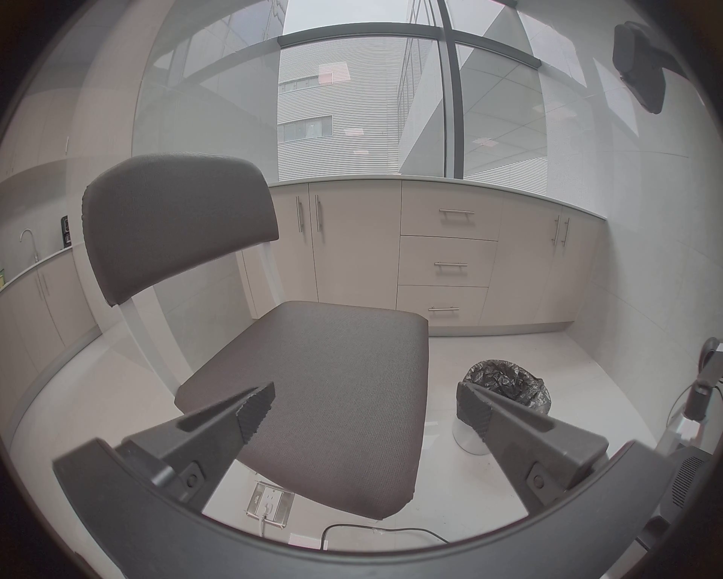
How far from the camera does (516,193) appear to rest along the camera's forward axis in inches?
25.69

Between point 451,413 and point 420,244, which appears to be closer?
point 451,413

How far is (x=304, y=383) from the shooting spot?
9.96 inches

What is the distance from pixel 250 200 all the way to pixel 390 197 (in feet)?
1.751

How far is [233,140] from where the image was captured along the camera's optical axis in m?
0.685

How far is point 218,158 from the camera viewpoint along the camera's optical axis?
0.905ft

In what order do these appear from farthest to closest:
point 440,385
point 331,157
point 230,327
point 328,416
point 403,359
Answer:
point 331,157 > point 230,327 > point 440,385 > point 403,359 > point 328,416

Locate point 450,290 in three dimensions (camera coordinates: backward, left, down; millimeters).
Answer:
(-867, -416, -4)

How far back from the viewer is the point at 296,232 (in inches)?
31.66

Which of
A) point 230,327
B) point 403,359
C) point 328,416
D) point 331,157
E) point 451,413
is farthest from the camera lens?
point 331,157

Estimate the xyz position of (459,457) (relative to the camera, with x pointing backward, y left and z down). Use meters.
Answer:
(-0.462, -0.310, 0.527)

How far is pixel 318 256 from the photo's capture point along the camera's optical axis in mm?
849

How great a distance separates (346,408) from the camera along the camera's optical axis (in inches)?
8.53

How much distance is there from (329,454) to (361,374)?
12.0 cm

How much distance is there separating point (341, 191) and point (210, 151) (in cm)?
60.1

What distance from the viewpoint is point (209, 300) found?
2.297ft

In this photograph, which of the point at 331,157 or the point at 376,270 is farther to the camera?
the point at 331,157

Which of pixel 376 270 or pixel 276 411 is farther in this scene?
pixel 376 270

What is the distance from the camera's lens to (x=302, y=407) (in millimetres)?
216

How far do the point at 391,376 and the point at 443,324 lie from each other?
784 mm

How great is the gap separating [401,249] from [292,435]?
753 mm

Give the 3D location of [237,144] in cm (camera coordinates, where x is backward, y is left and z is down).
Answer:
(-72.0, 61.7, -72.4)

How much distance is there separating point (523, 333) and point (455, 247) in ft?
2.595
